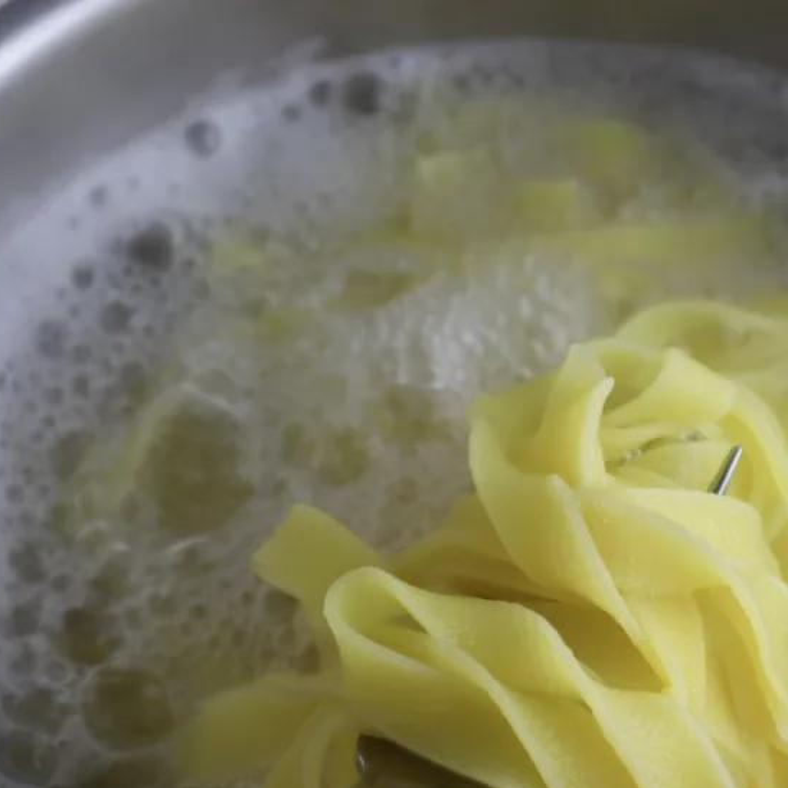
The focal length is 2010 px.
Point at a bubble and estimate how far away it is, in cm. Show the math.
Location: (127, 709)
Endpoints: (87, 699), (175, 722)
Size in the image = √((175 - 87)² + (722 - 699)²) = 91 px
True size ≈ 1.4 cm
Distance from the camera = focal length · true size / size in the image = 2010 · 1.4 / 91 = 30.9 cm
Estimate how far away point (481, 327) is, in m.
0.33
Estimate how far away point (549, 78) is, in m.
0.35
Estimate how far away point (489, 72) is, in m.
0.35
